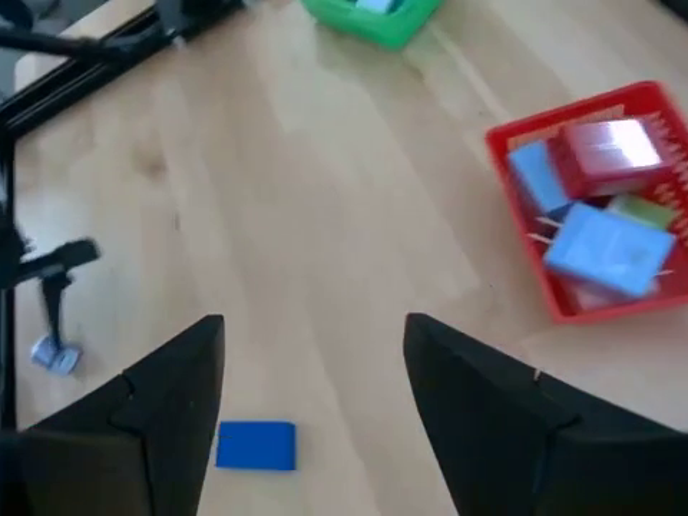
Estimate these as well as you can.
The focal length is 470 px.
Horizontal direction for moving the green basket at x=390, y=27 to the light blue block at x=611, y=251? (left/right)

Right

In the picture, would the green basket at x=390, y=27 be moved right or left to get to the red block at x=611, y=156?

Right

robot gripper, reach the red block at x=611, y=156: which vertical image direction?

Up

To be at the light blue block at x=611, y=251, must the green basket at x=390, y=27 go farther from the camera or closer to it?

Closer

If the robot picked up the green basket at x=390, y=27 and set it down at the red block at x=611, y=156, would the object move farther from the camera or closer to the camera?

Closer

